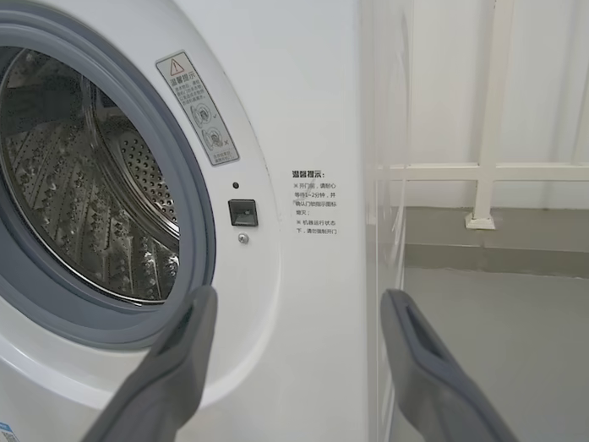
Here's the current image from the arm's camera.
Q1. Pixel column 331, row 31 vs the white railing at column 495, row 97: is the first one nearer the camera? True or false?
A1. True

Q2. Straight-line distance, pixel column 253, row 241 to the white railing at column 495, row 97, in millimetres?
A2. 841mm

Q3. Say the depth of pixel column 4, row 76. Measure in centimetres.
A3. 41.1cm

